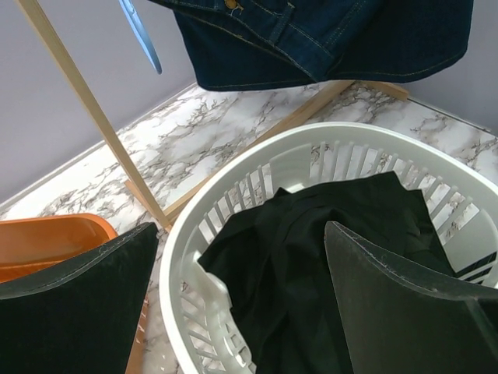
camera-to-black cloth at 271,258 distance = 334 mm
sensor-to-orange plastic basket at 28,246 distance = 429 mm
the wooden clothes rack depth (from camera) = 637 mm
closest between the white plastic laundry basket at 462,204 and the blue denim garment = The white plastic laundry basket
